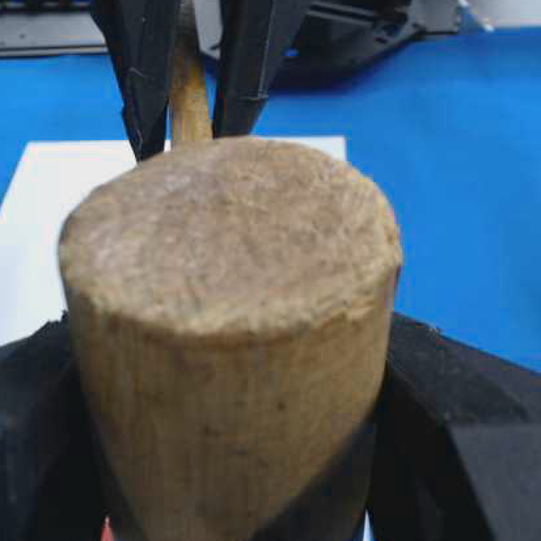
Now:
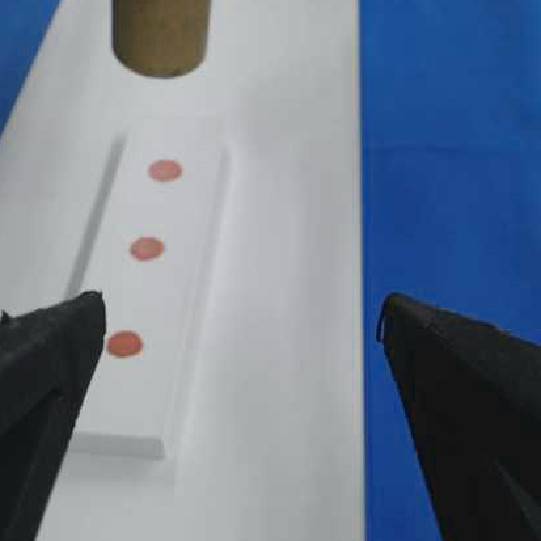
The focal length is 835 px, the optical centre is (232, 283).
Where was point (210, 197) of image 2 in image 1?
hidden
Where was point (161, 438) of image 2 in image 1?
out of view
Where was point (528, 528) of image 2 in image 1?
on the gripper
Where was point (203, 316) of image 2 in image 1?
out of view
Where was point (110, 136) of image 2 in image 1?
hidden
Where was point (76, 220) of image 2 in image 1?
hidden
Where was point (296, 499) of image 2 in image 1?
out of view
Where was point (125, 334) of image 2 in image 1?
out of view
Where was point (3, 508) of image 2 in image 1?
on the gripper
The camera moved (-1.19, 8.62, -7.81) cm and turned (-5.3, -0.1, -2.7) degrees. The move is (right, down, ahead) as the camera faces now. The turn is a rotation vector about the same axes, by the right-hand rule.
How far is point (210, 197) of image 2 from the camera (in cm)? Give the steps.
Match in image 1: hidden, so can't triangulate
Depth by eye ≈ 46.3 cm
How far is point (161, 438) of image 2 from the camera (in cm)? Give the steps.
Match in image 1: out of view, so can't triangulate
Depth by eye ≈ 36.0 cm
